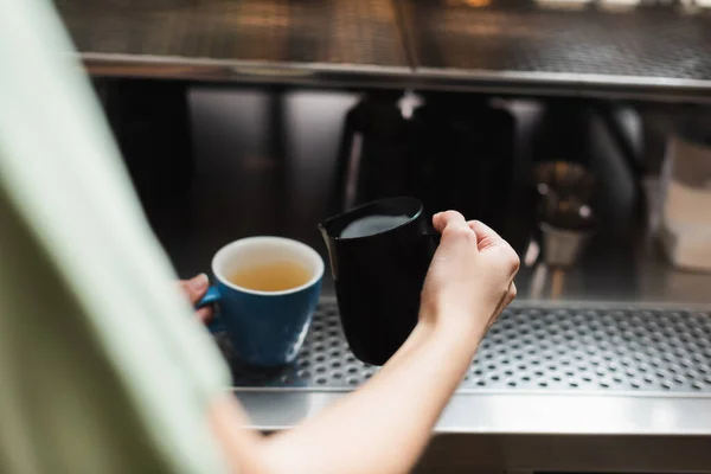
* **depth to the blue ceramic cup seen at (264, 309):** 905 mm
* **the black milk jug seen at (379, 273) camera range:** 842 mm
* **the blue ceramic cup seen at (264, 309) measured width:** 94 mm
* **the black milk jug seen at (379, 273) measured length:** 119 mm
